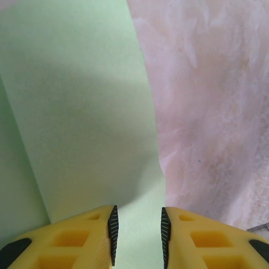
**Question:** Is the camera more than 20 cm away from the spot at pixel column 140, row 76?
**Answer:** Nope

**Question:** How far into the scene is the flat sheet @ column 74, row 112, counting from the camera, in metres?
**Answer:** 0.078 m

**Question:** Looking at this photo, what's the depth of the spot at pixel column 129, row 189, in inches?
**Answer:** 4.1 in

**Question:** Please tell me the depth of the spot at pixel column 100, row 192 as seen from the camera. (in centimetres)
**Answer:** 9.3 cm

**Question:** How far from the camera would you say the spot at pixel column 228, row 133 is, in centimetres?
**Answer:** 17.7 cm

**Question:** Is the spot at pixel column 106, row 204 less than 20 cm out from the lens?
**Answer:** Yep

